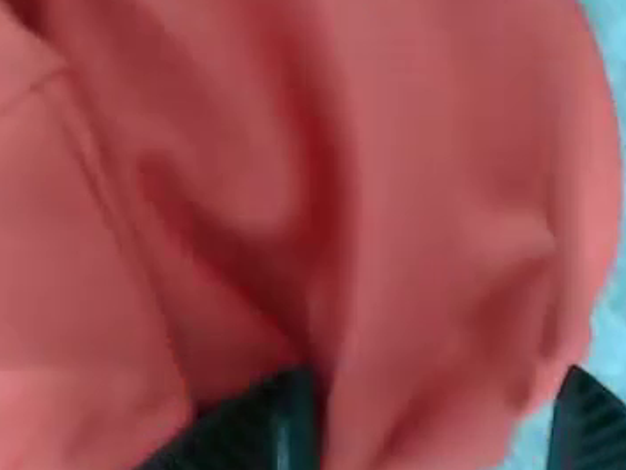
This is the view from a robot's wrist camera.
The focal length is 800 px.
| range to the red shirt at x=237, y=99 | 13 cm |
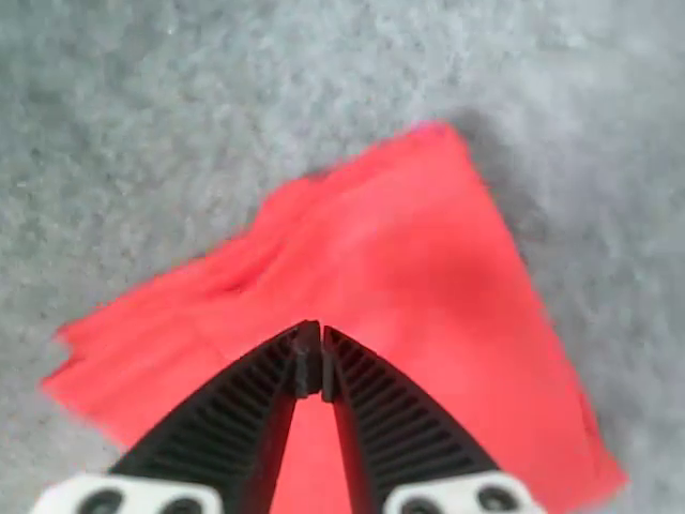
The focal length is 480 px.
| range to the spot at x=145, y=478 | 8 cm |
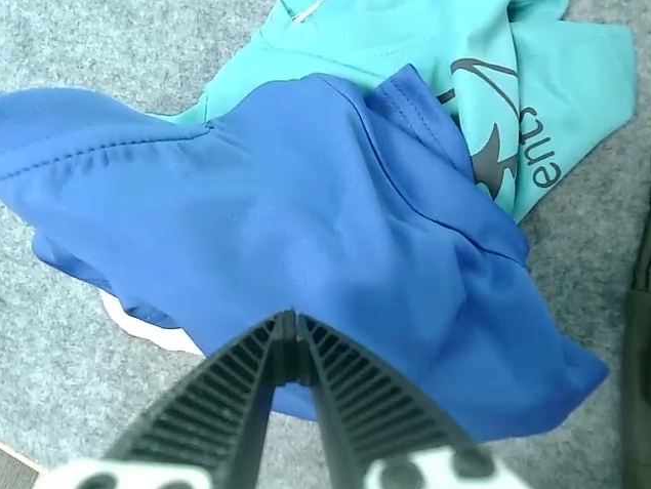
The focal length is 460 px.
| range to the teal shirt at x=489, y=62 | 21 cm |
